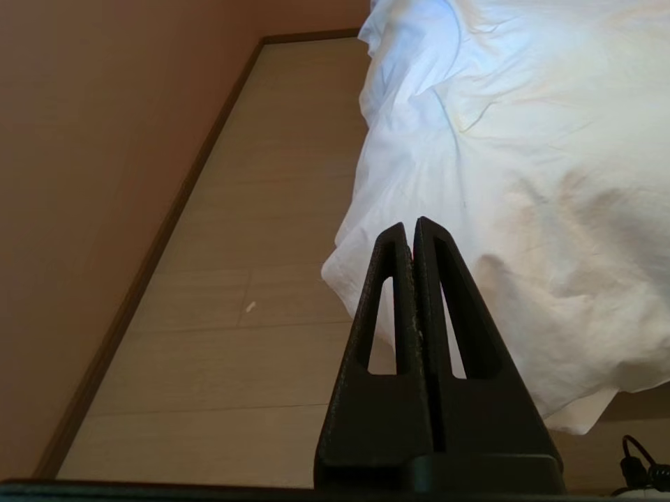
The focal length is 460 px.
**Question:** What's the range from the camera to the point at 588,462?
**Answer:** Depth: 0.704 m.

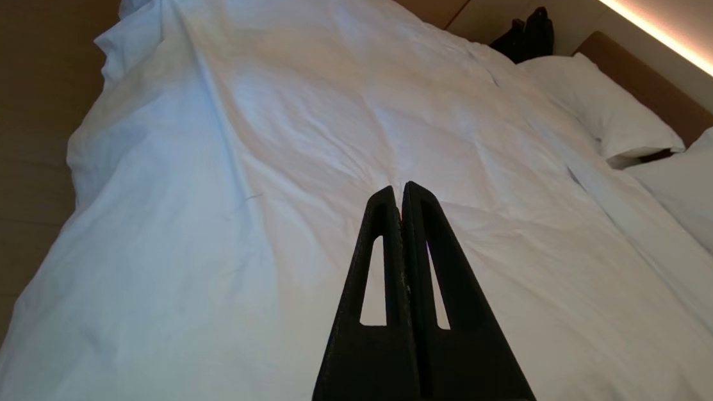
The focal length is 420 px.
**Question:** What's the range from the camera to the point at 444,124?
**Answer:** Depth: 1.059 m.

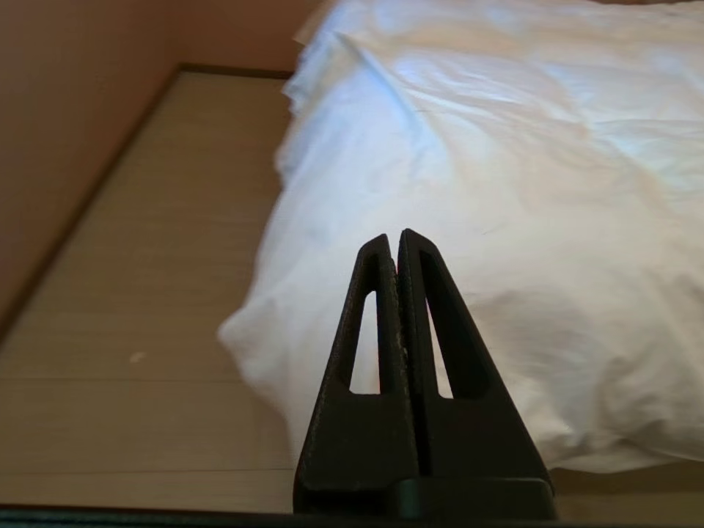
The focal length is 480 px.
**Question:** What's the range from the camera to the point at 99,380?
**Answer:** Depth: 0.954 m.

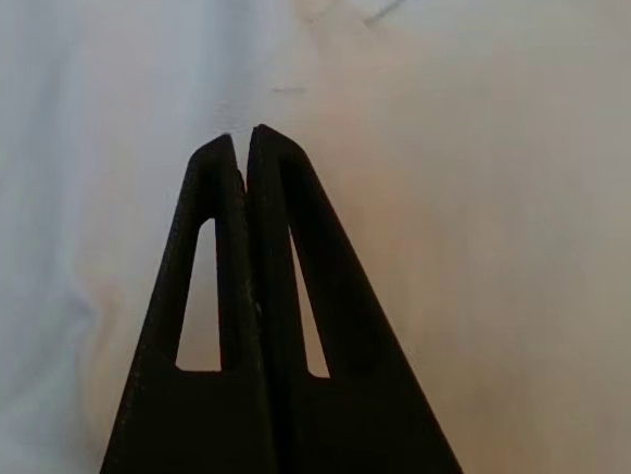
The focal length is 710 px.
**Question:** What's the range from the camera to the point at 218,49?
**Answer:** Depth: 0.154 m.

